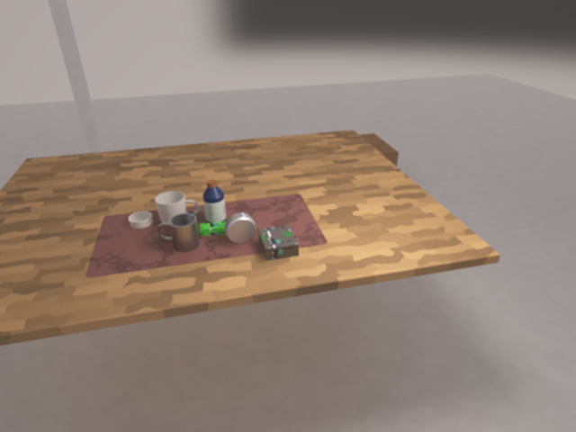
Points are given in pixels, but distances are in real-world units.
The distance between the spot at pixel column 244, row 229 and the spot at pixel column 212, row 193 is 15 centimeters.
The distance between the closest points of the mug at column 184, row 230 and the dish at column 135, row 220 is 12 centimeters.
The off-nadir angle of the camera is 60°.
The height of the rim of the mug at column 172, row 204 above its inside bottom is 8 centimeters.
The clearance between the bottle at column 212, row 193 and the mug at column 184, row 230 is 7 centimeters.
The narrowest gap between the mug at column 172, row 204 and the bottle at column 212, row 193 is 2 centimeters.
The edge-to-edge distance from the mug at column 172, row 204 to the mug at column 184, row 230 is 7 centimeters.
